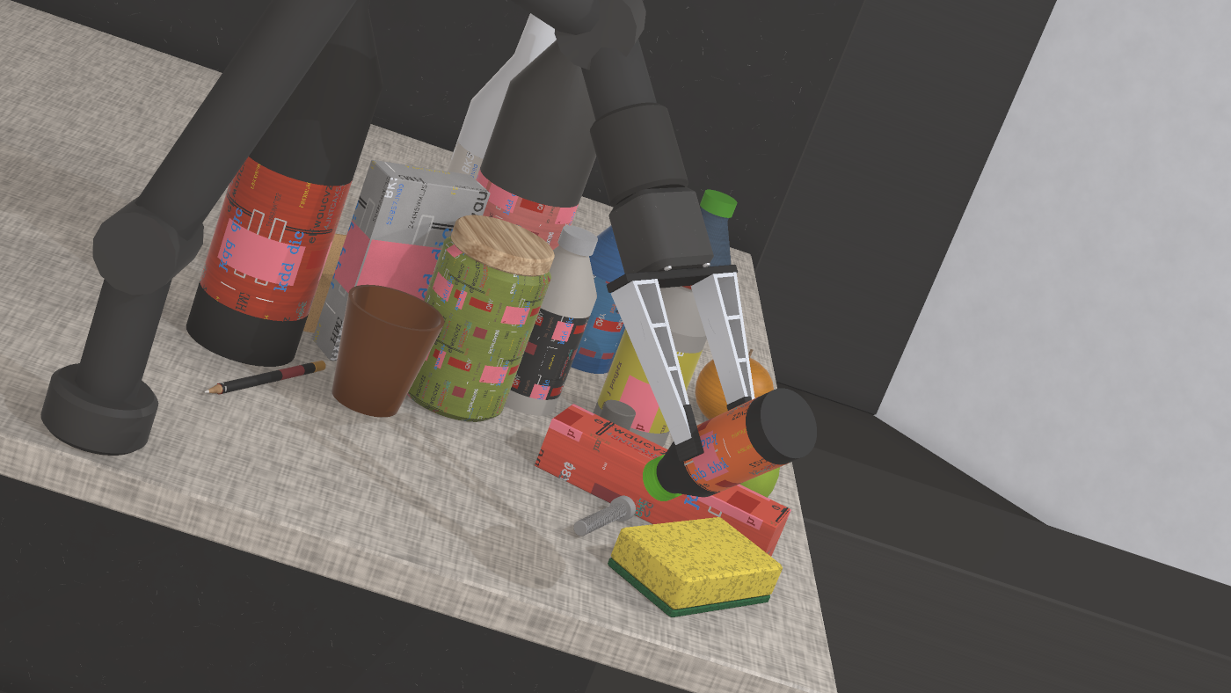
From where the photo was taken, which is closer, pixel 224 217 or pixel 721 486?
pixel 721 486

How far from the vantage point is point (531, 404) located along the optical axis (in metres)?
1.728

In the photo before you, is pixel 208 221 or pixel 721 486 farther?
pixel 208 221

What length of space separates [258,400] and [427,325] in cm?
14.8

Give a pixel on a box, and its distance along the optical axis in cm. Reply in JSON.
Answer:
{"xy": [618, 470], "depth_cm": 161.8}

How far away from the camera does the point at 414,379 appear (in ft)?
5.350

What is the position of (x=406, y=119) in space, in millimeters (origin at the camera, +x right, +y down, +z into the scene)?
(-229, -250, 2319)

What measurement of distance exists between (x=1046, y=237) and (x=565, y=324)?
2.784 m

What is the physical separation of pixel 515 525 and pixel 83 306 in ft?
1.251

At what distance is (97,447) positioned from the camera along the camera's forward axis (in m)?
1.405

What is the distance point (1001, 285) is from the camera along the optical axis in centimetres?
439.3

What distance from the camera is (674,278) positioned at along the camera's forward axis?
1400 millimetres

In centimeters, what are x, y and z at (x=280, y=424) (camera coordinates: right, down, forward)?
(-24.6, 5.7, 155.1)

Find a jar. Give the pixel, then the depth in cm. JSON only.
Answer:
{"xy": [482, 316], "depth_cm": 163.2}

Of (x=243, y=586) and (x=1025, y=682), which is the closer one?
(x=243, y=586)

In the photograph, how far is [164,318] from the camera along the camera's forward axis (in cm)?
165.1

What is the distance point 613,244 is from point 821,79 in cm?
56.1

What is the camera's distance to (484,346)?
1642 millimetres

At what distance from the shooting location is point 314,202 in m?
1.586
